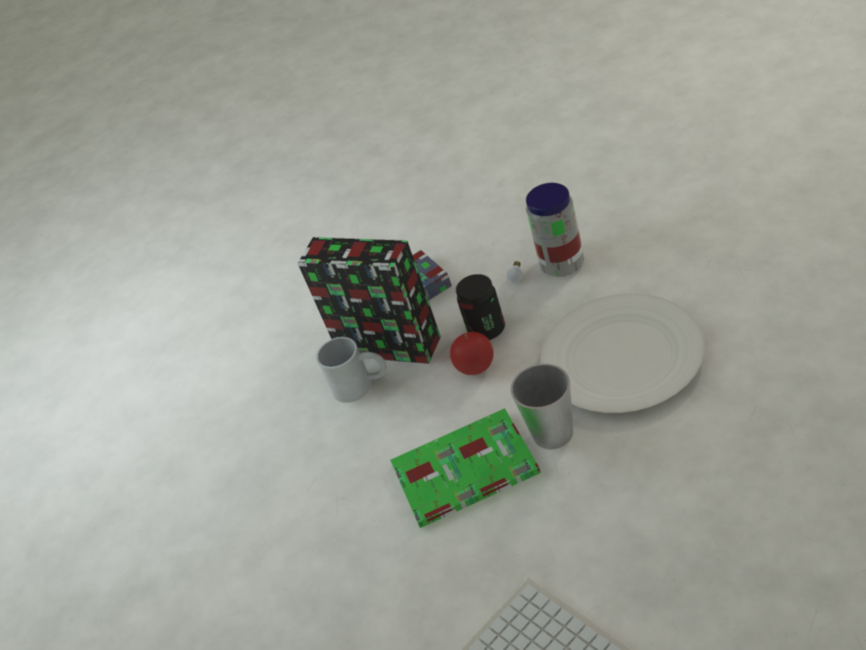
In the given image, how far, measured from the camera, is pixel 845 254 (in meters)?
1.64

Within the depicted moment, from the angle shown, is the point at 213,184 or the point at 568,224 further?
the point at 213,184

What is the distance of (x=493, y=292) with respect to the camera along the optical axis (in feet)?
5.43

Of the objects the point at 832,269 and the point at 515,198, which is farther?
the point at 515,198

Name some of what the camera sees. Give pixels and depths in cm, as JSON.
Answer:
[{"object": "mug", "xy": [350, 373], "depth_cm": 163.9}, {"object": "cup", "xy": [542, 392], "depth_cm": 151.9}]

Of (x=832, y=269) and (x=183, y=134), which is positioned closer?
(x=832, y=269)

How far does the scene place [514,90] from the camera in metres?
2.19

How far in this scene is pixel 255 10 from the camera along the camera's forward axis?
2765 millimetres

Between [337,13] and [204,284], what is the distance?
3.166 feet

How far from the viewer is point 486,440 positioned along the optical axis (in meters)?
1.54

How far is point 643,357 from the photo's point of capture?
158.7 centimetres

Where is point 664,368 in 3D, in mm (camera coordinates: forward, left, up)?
(1561, -335, -63)

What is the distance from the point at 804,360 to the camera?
4.964 ft

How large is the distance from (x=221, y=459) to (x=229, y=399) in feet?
0.41

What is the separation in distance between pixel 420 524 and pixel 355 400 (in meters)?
0.28

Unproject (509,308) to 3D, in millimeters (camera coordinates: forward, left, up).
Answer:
(1739, -124, 27)

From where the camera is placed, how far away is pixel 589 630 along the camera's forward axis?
4.208 feet

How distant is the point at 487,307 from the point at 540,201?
188 mm
